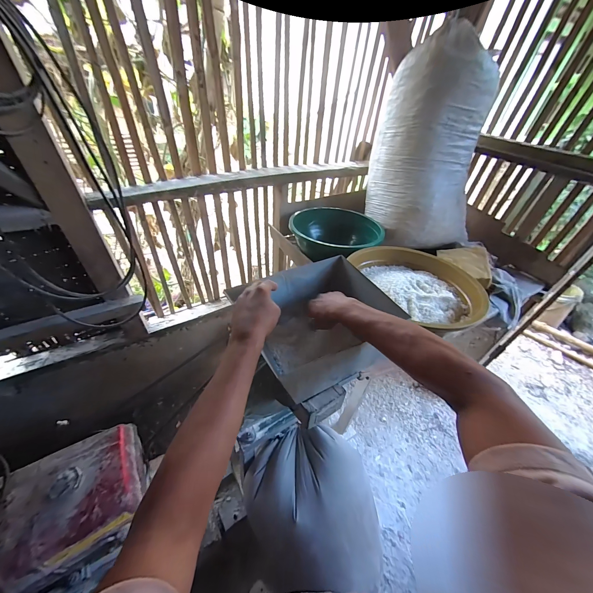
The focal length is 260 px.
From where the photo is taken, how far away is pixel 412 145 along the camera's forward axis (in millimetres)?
930

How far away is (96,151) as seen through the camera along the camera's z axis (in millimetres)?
715

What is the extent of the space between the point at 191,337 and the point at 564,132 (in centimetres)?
173.5

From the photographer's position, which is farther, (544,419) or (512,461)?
(544,419)

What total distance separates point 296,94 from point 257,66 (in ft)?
0.578

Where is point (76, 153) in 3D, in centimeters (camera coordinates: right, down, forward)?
(-58.8, -38.2, 68.8)

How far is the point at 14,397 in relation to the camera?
1.045m

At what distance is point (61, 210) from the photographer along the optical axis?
75.3 centimetres

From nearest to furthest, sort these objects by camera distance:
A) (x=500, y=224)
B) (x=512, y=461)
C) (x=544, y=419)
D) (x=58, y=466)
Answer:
(x=512, y=461) < (x=58, y=466) < (x=500, y=224) < (x=544, y=419)

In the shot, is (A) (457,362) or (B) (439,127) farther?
(B) (439,127)

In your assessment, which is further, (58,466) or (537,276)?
(537,276)

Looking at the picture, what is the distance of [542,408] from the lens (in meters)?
1.468

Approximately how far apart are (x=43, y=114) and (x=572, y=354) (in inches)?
113.49

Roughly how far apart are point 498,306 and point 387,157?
691 millimetres

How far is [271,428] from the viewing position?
0.844 metres

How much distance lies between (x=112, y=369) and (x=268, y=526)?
1.000 m

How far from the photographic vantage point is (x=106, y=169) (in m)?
0.751

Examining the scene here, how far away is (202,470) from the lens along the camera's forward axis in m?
0.277

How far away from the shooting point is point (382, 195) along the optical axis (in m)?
1.051

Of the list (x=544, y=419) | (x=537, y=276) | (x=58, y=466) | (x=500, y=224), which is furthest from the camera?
(x=544, y=419)

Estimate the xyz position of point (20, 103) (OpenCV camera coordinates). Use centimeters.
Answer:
(-60.7, -42.5, 56.8)

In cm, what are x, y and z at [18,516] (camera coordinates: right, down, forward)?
(-61.0, 48.2, 56.6)

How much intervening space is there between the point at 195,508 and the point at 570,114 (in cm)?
147.8
